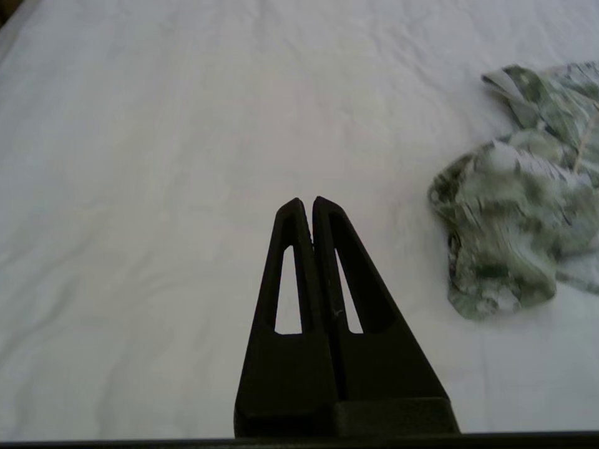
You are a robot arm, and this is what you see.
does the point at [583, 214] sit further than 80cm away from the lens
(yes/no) No
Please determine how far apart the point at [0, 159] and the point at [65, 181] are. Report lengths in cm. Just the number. 7.0
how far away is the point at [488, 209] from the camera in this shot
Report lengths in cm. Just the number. 36.8
